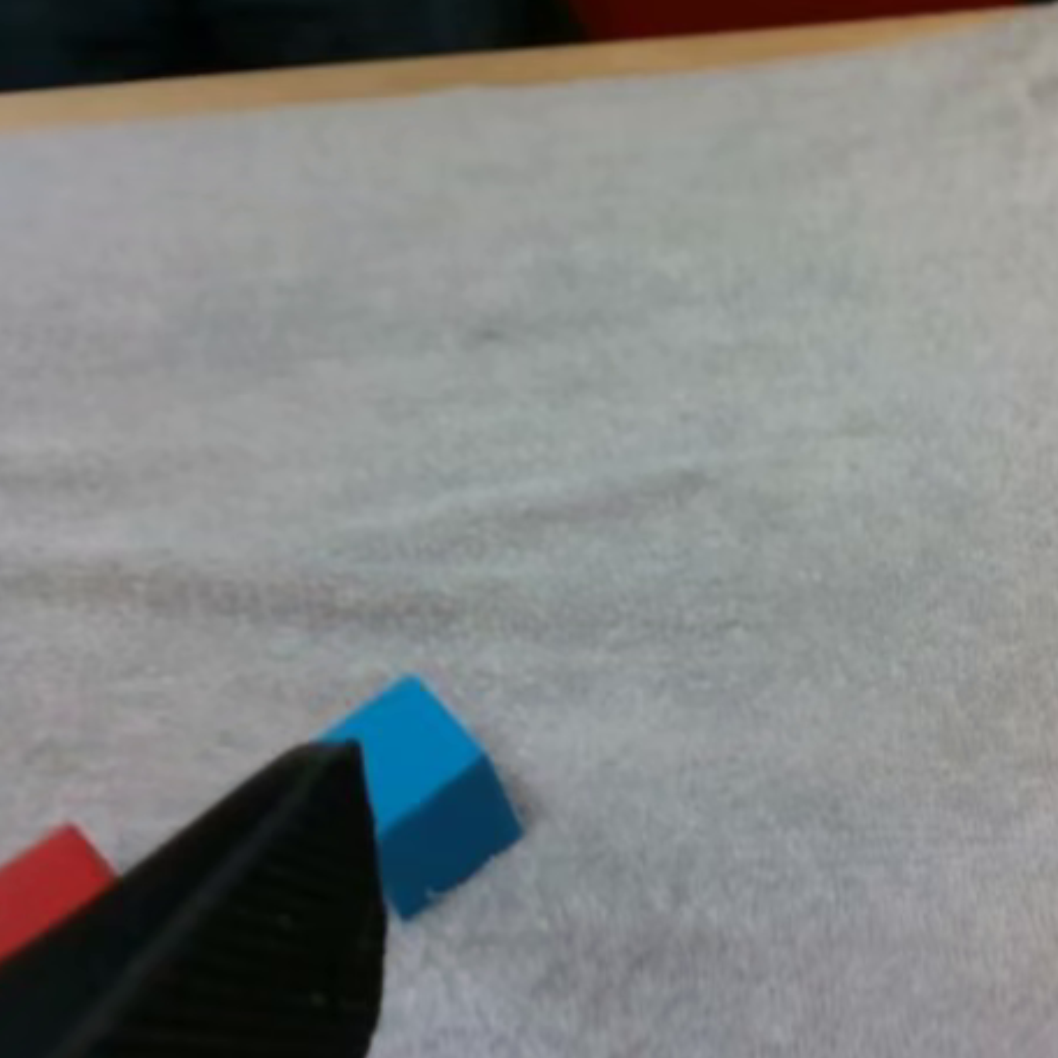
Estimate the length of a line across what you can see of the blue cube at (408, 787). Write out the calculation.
True size ≈ 5.2 cm
Edges: (357, 713), (470, 874)
Apparent size = √((470 − 357)² + (874 − 713)²) = 197 px
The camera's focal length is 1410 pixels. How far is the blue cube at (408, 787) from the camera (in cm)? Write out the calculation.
Depth = focal length × true size / apparent size = 1410 × 5.2 / 197 = 37.2 cm
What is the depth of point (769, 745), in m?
0.395
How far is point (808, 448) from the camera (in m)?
0.477
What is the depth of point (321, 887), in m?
0.099
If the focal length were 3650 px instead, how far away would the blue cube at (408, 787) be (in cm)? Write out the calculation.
Depth = focal length × true size / apparent size = 3650 × 5.2 / 197 = 96.3 cm
